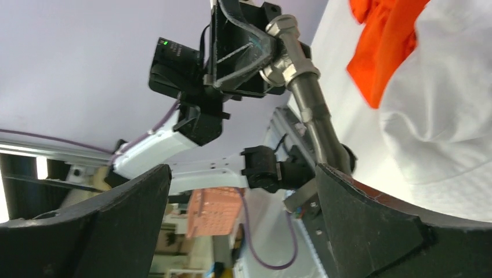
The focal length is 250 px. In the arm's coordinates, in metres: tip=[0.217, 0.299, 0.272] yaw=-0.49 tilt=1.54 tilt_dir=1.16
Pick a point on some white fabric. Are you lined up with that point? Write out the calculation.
White fabric: pixel (436, 104)
Going straight down, the gripper lands: right of the picture
Offset right in the picture ~ 0.023 m, ignoring height (the point only appears left of the landing spot because of the viewpoint)
Offset up in the picture ~ 0.094 m
Picture right, in the arm's axes = (cos(yaw), sin(yaw)) = (cos(-0.49), sin(-0.49)) = (0.882, -0.471)
Picture up, in the arm's axes = (-sin(yaw), cos(yaw)) = (0.471, 0.882)
Move = offset right * picture right + offset up * picture up = 0.023 * (0.882, -0.471) + 0.094 * (0.471, 0.882) = (0.065, 0.072) m
Target = tip + move = (0.217, 0.299) + (0.065, 0.072) = (0.282, 0.371) m
Length of the move = sqrt(0.065**2 + 0.072**2) = 0.097 m
Lined up (within 0.02 m)? 0.097 >= 0.02, so no
